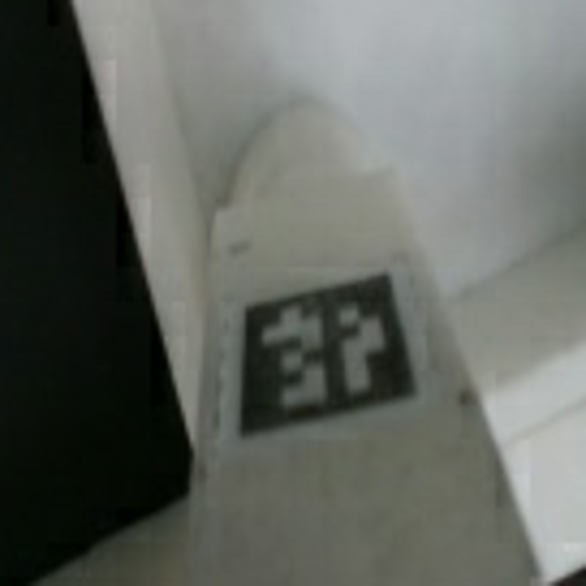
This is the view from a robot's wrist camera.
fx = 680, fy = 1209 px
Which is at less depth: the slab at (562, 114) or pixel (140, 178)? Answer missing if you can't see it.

pixel (140, 178)

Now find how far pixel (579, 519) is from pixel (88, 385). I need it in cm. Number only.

10.4

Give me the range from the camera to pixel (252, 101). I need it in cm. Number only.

13.8

